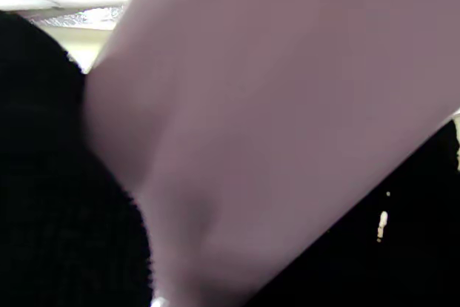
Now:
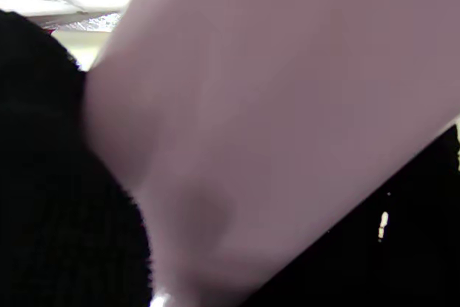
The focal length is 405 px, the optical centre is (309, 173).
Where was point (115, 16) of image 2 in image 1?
[96, 13]
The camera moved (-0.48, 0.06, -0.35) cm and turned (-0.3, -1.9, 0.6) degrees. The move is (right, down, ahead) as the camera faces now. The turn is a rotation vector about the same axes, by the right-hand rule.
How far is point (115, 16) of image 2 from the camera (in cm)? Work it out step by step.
Same point in image 1: (96, 13)
Lens distortion: small
With the camera's turn undone = (96, 13) rotated by (0.3, 1.9, -0.6) degrees = (111, 15)
Disparity in x = 111 - 115 = -4 px, too small to triangulate
Depth: about 32.1 cm
